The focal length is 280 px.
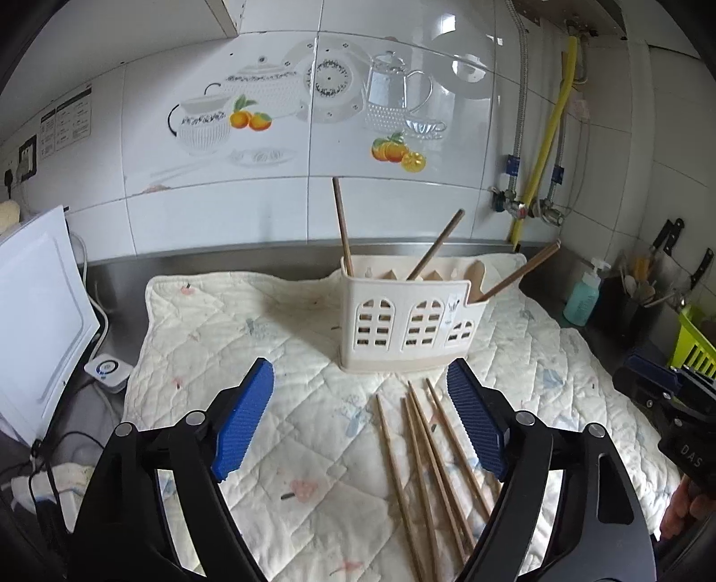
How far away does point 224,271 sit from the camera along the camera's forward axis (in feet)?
1.375

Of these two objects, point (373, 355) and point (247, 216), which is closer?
point (373, 355)

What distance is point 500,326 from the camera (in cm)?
46.7

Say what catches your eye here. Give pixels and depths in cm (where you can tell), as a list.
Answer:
- cream utensil holder (410, 323): 32.6 cm
- loose chopsticks (420, 473): 23.2 cm
- quilted mat (271, 355)

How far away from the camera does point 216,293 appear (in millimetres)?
420

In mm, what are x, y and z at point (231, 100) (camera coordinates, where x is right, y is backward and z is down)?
(-193, -307, -282)

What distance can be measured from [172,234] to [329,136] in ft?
1.014

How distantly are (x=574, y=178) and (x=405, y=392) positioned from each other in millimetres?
691

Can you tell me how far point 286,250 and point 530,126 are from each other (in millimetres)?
562

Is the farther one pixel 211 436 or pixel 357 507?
pixel 357 507

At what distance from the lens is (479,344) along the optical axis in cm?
42.3

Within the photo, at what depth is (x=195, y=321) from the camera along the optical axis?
40.7cm

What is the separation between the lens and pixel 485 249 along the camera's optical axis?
535 mm

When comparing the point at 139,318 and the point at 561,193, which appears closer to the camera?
the point at 139,318

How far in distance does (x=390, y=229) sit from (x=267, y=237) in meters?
0.218

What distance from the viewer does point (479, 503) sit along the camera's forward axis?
0.199 m

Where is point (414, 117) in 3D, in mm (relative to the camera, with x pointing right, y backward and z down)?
(90, -390, -287)

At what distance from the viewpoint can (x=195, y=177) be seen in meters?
0.353
